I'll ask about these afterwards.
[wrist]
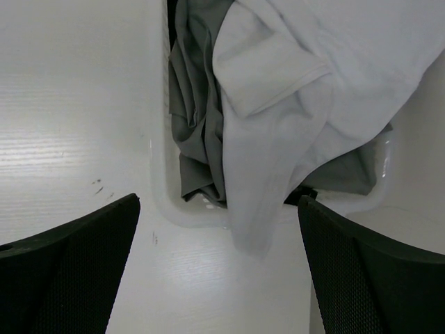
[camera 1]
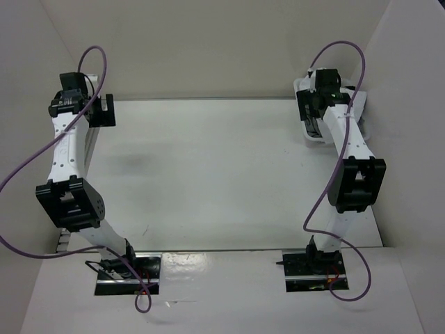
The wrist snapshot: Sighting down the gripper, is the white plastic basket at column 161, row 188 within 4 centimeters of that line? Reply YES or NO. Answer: NO
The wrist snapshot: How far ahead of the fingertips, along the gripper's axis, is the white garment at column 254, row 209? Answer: 5.1 centimeters
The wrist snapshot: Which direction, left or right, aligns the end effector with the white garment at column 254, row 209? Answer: Right
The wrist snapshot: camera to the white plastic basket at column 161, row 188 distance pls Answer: 23.4 centimeters
